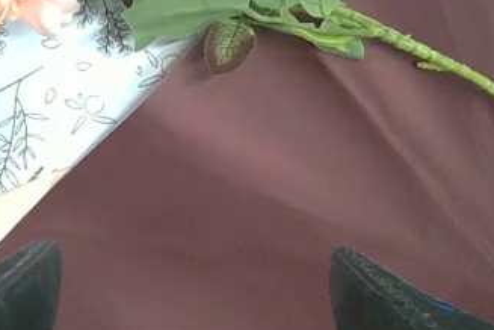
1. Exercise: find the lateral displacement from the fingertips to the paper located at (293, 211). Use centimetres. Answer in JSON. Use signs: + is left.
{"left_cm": -4.5}
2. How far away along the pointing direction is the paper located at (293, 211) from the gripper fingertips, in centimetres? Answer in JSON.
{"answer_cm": 8.6}
